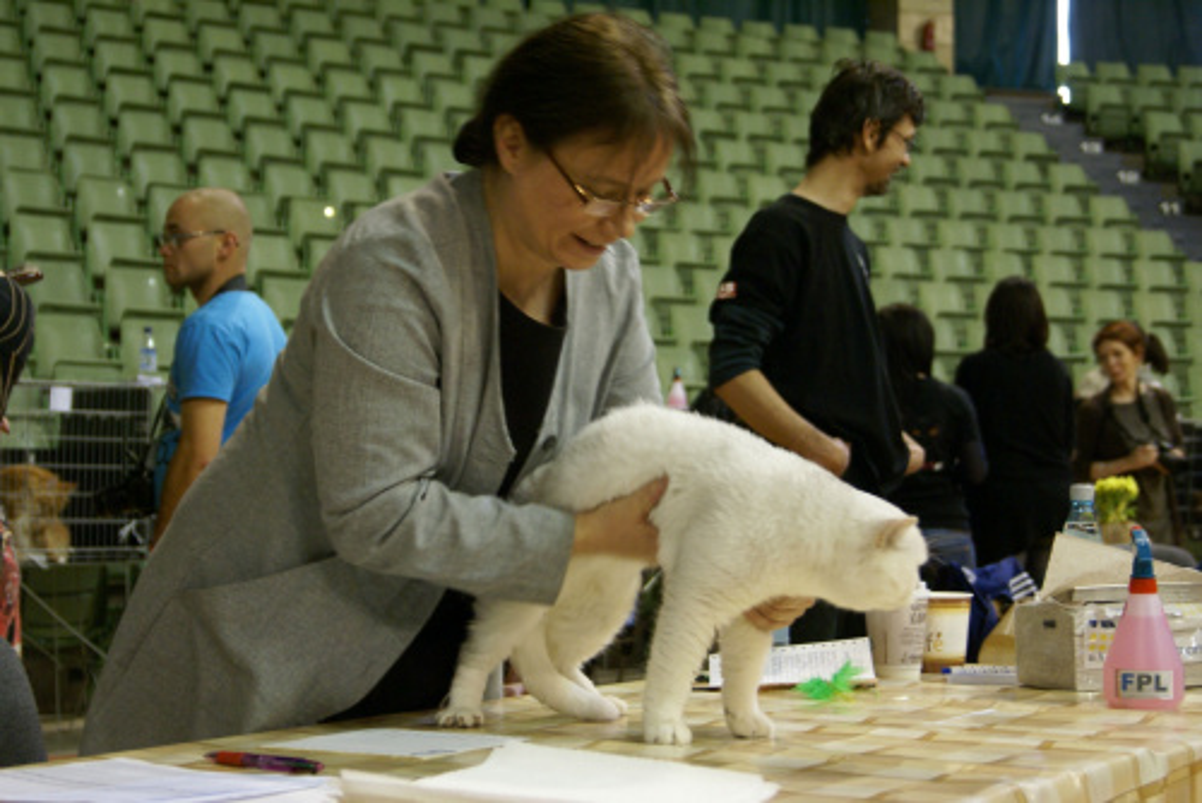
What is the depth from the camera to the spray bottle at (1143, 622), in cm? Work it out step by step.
Edge pixels: (1144, 529), (1143, 710)
Actual size across the view ≈ 18.9 cm
Apparent size = sqrt((1144 - 1143)^2 + (710 - 529)^2) = 181 px
Focal length ≈ 1380 px
Depth = focal length * actual size / apparent size = 1380 * 18.9 / 181 = 144.1 cm
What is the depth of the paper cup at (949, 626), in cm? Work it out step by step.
Edge pixels: (945, 591), (940, 672)
Actual size across the view ≈ 10.6 cm
Apparent size = sqrt((945 - 940)^2 + (672 - 591)^2) = 81 px
Depth = focal length * actual size / apparent size = 1380 * 10.6 / 81 = 180.6 cm
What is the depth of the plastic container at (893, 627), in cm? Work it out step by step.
Edge pixels: (920, 583), (912, 681)
Actual size across the view ≈ 12.2 cm
Apparent size = sqrt((920 - 912)^2 + (681 - 583)^2) = 98 px
Depth = focal length * actual size / apparent size = 1380 * 12.2 / 98 = 171.8 cm
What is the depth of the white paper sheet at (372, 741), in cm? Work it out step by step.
Edge pixels: (264, 746), (511, 738)
Actual size across the view ≈ 20.5 cm
Apparent size = sqrt((511 - 264)^2 + (746 - 738)^2) = 247 px
Depth = focal length * actual size / apparent size = 1380 * 20.5 / 247 = 114.5 cm
